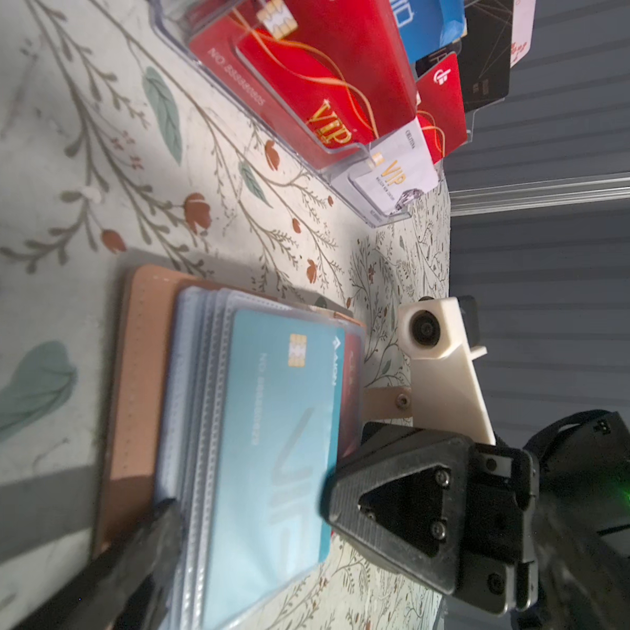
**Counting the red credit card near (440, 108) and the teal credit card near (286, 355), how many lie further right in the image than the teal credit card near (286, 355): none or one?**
One.

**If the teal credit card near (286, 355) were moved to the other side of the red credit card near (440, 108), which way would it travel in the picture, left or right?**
Right.

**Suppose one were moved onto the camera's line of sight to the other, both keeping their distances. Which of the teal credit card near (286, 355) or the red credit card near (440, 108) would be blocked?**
The red credit card.

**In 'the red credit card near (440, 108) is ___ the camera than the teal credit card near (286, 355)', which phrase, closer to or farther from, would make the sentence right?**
Farther from.

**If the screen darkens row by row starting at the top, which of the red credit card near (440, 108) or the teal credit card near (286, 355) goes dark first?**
The red credit card.

